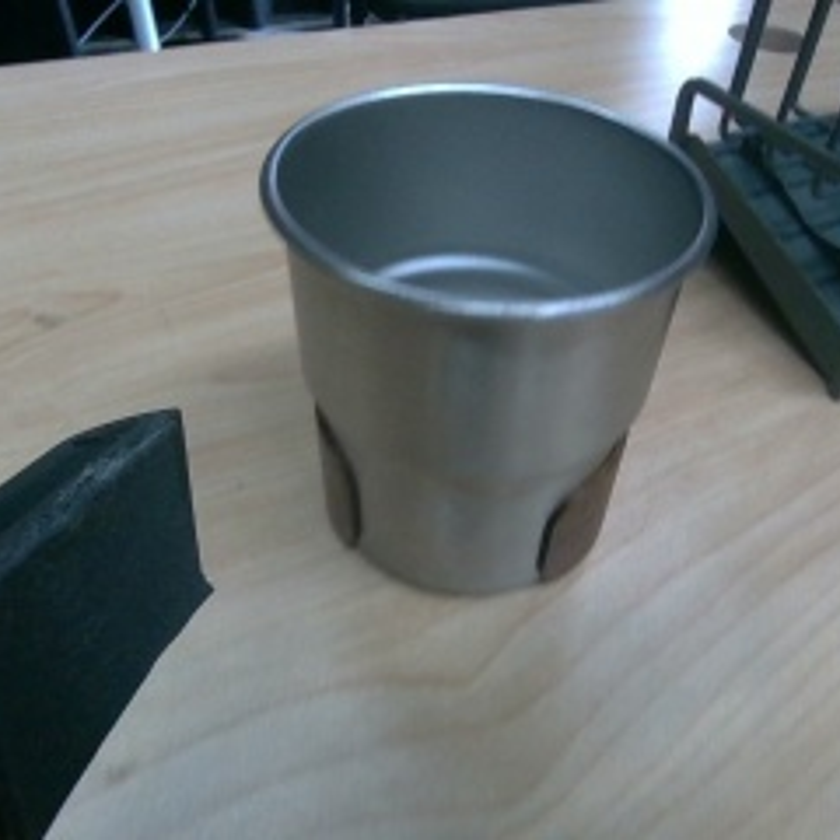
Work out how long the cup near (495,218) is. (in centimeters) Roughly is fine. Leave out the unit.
11
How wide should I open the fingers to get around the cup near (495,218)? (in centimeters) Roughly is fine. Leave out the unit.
7
